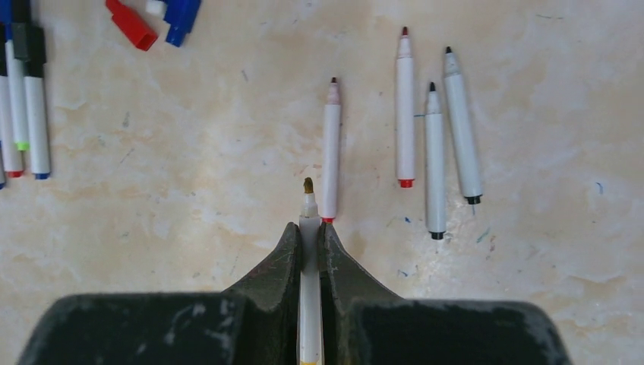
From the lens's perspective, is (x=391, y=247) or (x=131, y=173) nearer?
(x=391, y=247)

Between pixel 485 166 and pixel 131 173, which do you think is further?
pixel 131 173

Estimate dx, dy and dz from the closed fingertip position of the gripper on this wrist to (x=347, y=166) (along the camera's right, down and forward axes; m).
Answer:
(0.019, -0.032, 0.050)

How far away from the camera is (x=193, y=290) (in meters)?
0.232

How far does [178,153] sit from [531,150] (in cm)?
21.6

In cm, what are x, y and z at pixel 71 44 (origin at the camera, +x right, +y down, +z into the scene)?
(-17.1, -9.5, 22.1)

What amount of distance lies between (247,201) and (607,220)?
20.9cm

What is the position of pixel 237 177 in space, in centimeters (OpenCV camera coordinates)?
(-5.5, -0.5, 21.3)

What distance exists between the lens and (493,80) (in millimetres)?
178

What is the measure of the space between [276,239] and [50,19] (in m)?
0.214

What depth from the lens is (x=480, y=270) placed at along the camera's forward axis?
0.636 ft

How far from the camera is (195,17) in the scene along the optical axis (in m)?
0.202

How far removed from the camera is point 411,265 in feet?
0.659

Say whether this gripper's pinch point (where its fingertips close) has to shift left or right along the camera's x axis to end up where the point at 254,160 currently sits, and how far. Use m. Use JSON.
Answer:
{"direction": "left", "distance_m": 0.039}

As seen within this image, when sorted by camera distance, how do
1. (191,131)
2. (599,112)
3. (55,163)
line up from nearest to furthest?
(599,112) < (191,131) < (55,163)

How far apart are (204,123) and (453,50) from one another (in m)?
0.156

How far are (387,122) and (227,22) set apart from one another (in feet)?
0.378

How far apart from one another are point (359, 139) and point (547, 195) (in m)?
0.109

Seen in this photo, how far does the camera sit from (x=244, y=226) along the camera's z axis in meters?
0.217

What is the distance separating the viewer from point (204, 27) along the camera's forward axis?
203 mm

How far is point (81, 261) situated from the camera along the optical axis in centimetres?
24.6

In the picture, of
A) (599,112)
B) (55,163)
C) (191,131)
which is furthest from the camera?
(55,163)

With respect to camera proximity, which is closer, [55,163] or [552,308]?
[552,308]

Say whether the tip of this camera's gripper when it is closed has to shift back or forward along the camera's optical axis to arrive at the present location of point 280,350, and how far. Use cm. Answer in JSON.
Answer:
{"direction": "back", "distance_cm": 9.3}

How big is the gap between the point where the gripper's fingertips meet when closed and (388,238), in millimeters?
70

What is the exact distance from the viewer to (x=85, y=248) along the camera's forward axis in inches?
9.60

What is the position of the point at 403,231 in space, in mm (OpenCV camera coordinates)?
(49, 28, 199)
